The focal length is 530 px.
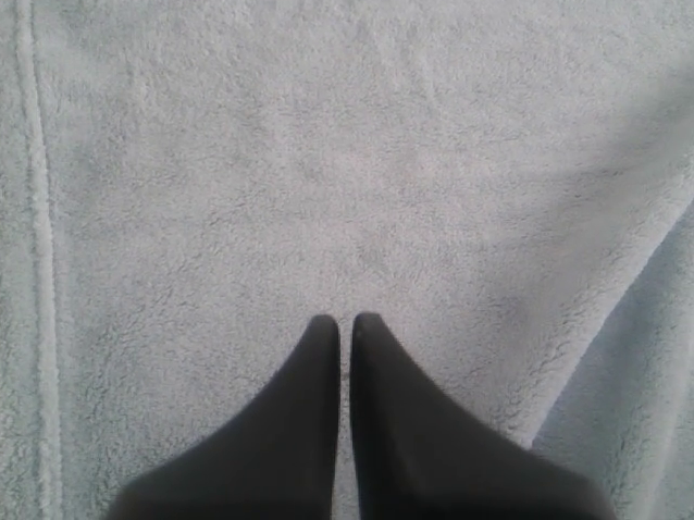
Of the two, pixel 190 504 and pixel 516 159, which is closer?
pixel 190 504

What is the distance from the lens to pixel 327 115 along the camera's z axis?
24.4 centimetres

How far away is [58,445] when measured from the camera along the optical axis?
176 mm

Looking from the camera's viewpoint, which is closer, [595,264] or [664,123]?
[595,264]

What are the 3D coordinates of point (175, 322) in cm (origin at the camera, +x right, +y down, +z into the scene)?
(-6.3, 2.3, 19.7)

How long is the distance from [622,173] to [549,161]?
3.6 cm

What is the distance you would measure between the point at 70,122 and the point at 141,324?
91mm

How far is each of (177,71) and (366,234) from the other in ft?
0.367

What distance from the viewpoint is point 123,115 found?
22.4 centimetres

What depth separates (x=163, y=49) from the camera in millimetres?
240

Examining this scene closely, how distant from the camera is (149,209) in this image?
8.30 inches

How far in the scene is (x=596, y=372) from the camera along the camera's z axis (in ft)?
0.735

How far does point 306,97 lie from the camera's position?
0.245m

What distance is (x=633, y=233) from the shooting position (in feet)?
0.810

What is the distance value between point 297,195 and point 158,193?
0.183 feet

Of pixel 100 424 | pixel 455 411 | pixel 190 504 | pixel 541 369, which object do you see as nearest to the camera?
pixel 190 504

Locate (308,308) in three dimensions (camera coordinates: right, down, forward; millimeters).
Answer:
(-15, 19, 210)

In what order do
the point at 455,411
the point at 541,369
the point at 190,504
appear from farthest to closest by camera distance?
the point at 541,369, the point at 455,411, the point at 190,504

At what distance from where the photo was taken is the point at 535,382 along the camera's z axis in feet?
0.714

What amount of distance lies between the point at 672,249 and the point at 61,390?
0.258m

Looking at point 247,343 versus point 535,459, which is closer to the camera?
point 535,459

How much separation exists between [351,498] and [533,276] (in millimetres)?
117

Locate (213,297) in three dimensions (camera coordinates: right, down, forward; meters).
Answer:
(-0.050, 0.014, 0.204)
